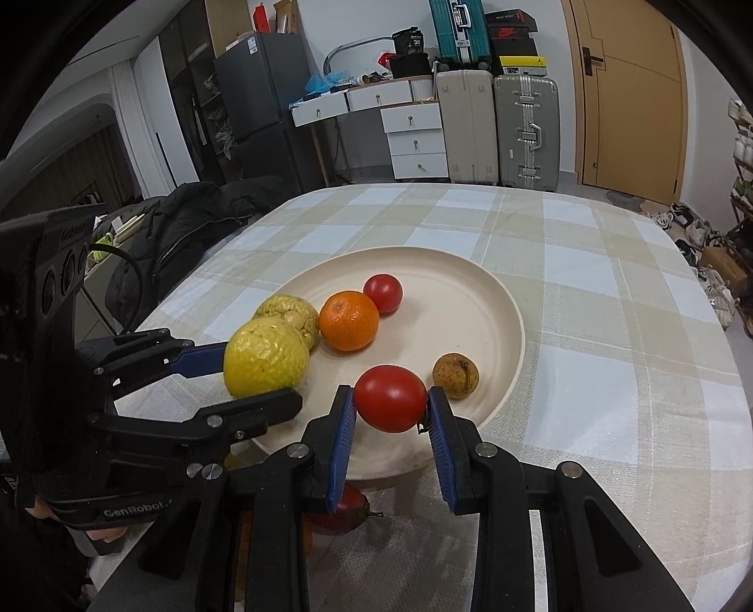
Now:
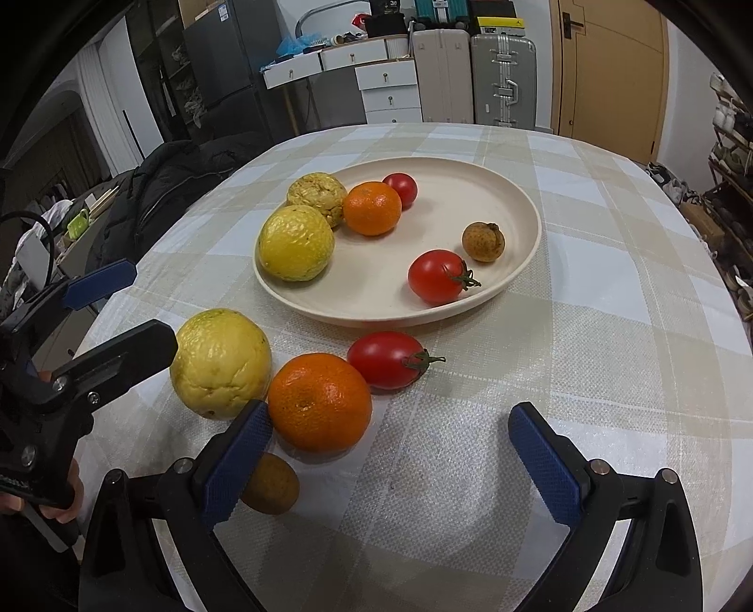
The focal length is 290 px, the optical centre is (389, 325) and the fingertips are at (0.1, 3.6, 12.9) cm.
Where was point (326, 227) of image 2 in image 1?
[297, 345]
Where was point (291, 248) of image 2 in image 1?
[255, 377]
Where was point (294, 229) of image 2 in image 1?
[259, 352]
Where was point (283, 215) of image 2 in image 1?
[250, 335]
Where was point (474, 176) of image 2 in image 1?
[465, 273]
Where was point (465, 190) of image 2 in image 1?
[453, 292]
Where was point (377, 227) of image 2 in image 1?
[350, 346]
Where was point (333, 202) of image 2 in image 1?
[304, 320]
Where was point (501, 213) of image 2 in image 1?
[488, 325]
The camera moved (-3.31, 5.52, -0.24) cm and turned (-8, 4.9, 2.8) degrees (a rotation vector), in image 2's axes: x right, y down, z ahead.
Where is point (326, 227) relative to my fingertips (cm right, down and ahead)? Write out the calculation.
Same point in image 1: (297, 345)
Lens distortion: too large to triangulate
Estimated depth ≈ 16.3 cm
Right of the camera ≈ -3.8 cm
Down from the camera ≈ -5.9 cm
From the fingertips = (right, down, depth) - fingertips = (-3.8, -5.9, 16.3) - (0.1, 3.6, 12.9) = (-3.9, -9.5, 3.4) cm
Between the fingers? no
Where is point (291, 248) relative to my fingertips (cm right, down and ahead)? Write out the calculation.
Same point in image 1: (255, 377)
Lens distortion: too large to triangulate
Estimated depth ≈ 14.8 cm
Right of the camera ≈ -5.4 cm
Down from the camera ≈ -4.2 cm
From the fingertips = (right, down, depth) - fingertips = (-5.4, -4.2, 14.8) - (0.1, 3.6, 12.9) = (-5.5, -7.8, 1.9) cm
Between the fingers? no
